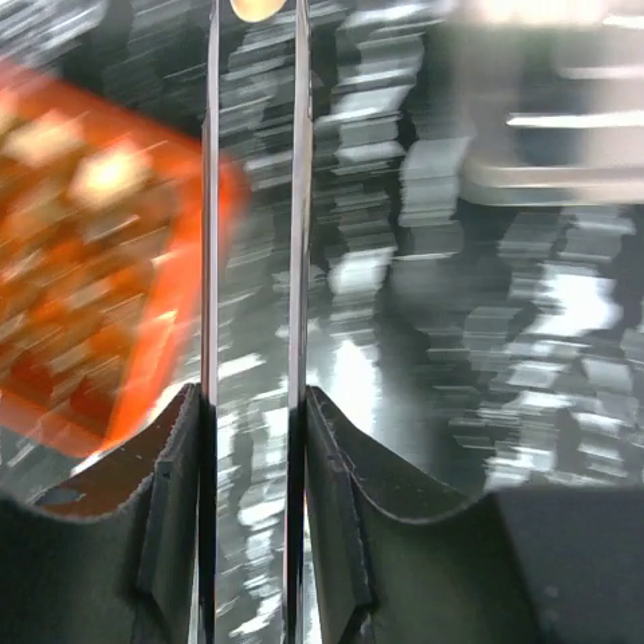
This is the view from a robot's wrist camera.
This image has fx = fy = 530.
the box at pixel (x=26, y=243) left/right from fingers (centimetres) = left: 14.8
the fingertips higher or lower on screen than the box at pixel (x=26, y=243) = lower
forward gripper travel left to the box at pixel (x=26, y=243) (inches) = 7.1
